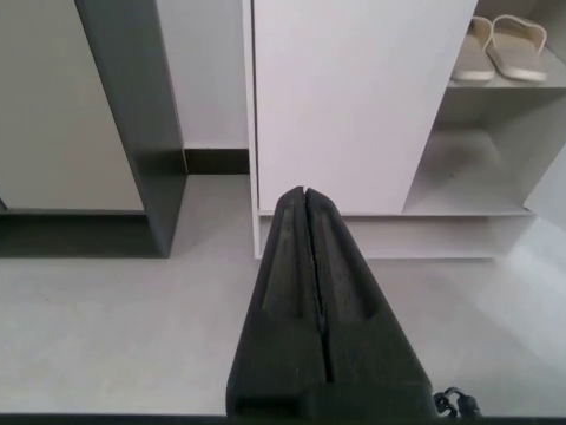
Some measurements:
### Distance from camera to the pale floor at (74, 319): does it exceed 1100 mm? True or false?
False

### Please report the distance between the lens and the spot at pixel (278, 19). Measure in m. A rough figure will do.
I'd estimate 0.43 m.

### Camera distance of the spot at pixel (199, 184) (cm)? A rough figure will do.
Its depth is about 91 cm.

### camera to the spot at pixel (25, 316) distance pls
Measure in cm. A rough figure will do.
67 cm.

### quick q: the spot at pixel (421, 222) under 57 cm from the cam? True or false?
False

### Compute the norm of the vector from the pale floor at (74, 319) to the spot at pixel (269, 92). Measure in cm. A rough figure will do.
Close to 52 cm.

